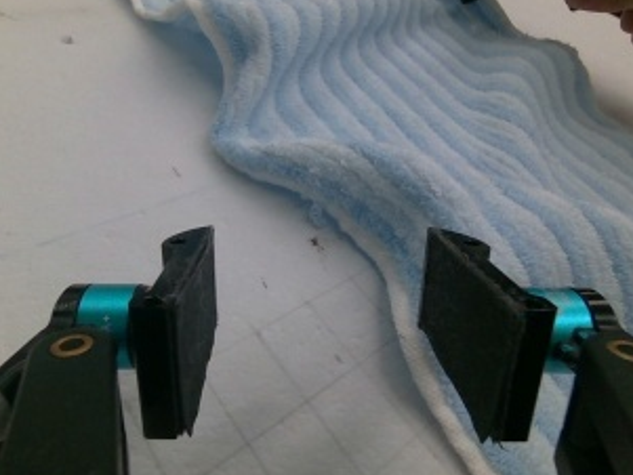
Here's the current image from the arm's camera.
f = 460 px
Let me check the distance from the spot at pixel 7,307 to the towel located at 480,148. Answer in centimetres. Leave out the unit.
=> 20.4
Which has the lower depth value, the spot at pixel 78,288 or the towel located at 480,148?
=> spot at pixel 78,288
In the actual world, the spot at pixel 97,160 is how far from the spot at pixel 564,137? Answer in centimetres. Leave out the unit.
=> 24.0
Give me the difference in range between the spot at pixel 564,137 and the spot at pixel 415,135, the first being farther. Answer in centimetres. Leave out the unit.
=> 4.6
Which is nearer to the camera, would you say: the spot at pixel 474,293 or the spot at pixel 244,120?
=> spot at pixel 474,293
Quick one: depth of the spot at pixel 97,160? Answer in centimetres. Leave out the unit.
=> 15.8
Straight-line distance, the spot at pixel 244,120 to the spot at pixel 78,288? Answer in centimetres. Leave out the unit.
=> 12.6
